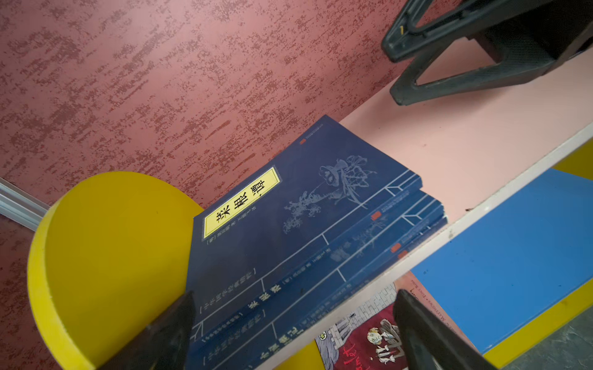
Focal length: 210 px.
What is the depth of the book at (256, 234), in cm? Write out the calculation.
True span ≈ 18.7 cm
Endpoints: (186, 286), (376, 149)
Span in the image = √((376 − 186)² + (286 − 149)²) = 234 px
Distance = focal length × true span / span in the image = 210 × 18.7 / 234 = 16.8 cm
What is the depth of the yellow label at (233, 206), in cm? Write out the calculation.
True span ≈ 9.4 cm
Endpoints: (203, 229), (277, 174)
Span in the image = √((277 − 203)² + (229 − 174)²) = 92 px
Distance = focal length × true span / span in the image = 210 × 9.4 / 92 = 21.5 cm
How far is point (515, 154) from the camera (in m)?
0.133
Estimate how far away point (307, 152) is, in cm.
20.7
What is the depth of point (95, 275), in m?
0.128
